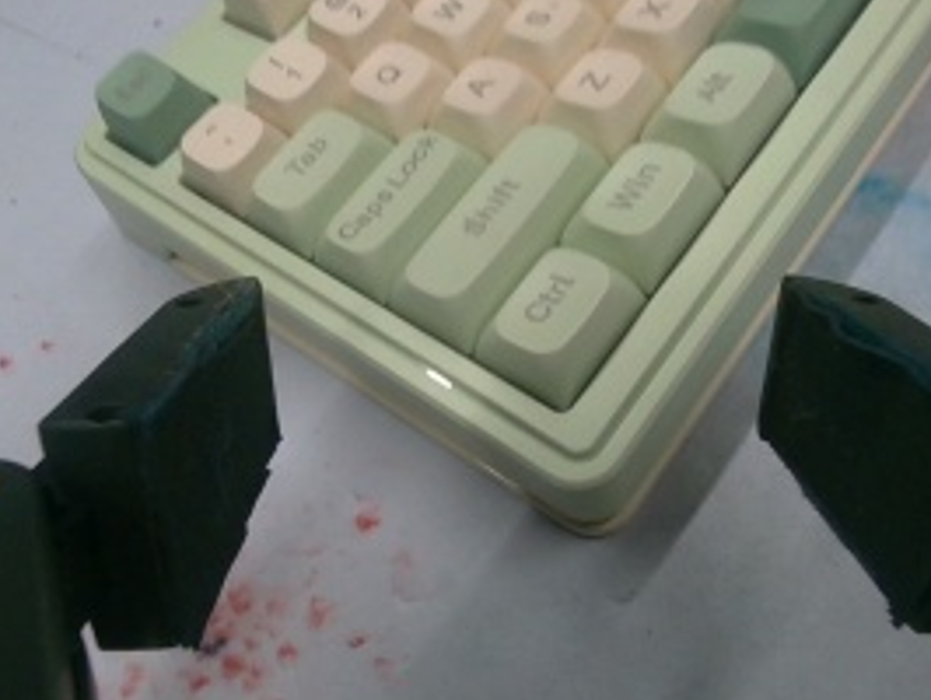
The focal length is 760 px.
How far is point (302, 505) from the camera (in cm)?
14.4
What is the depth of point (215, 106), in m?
0.15
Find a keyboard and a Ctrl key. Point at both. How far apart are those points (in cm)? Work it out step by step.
Keyboard: pixel (519, 159), depth ~ 12.8 cm
Ctrl key: pixel (565, 316), depth ~ 11.3 cm
Gap across the image ~ 2.8 cm
Depth gap = 12.8 - 11.3 = 1.5 cm
Straight-line distance = sqrt(gap across the image**2 + depth gap**2) = sqrt(2.8**2 + 1.5**2) = 3.2 cm
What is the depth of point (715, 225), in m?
0.12
